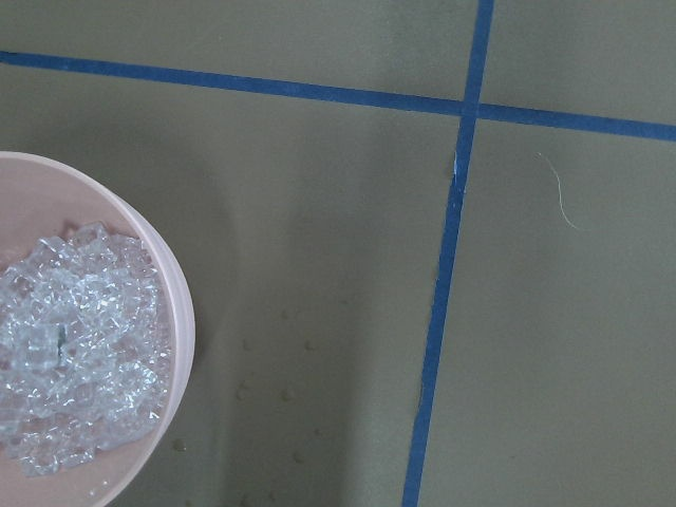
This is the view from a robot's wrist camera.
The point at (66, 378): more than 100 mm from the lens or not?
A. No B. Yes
B. Yes
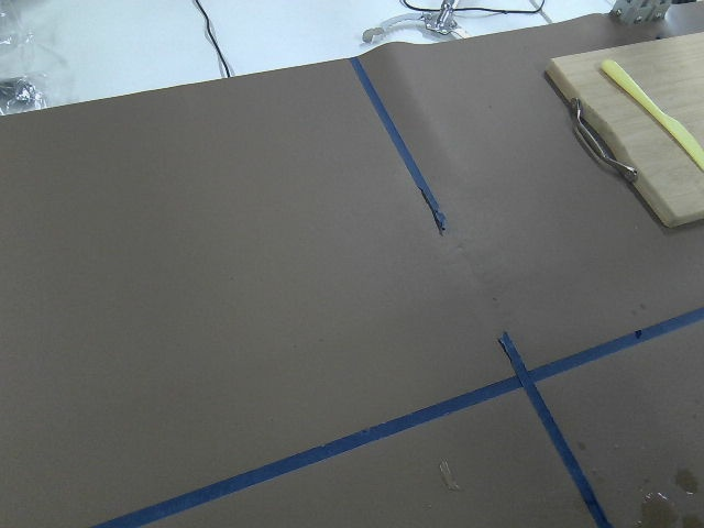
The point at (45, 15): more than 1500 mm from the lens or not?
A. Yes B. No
B. No
